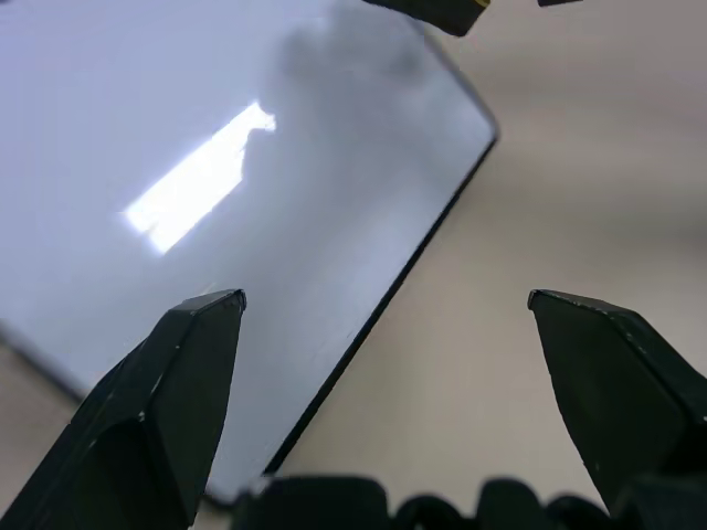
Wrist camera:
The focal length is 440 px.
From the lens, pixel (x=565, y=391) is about 8.8 cm away.
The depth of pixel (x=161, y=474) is 6.3 cm.
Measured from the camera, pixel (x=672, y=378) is 6.3 cm away.
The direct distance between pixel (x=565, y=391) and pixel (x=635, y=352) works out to 2.3 cm.
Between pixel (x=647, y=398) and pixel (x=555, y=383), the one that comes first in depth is pixel (x=647, y=398).
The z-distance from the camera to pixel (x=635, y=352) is 6.8 cm.
